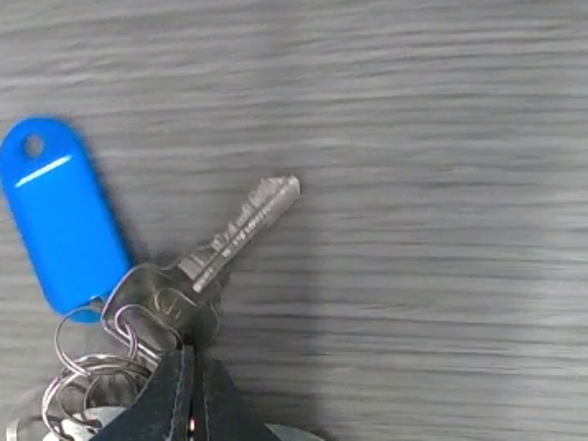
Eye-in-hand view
Input: If the blue tag at x=63, y=218 stays put and the silver key at x=162, y=305 is nudged so they touch, which way is the silver key at x=162, y=305 nudged, left or right, as the camera sees it?
A: right B: left
Output: B
Input: Suppose something hits the silver key at x=162, y=305 on the side opposite the blue tag at x=63, y=218. Does the silver key at x=162, y=305 move right or left in the image?
A: left B: right
Output: A
Input: In a NumPy image array indexed as img[row, col] with row 0 at the top, is the row index of the silver key at x=162, y=305 smaller than that of the blue tag at x=63, y=218?
A: no B: yes
Output: A
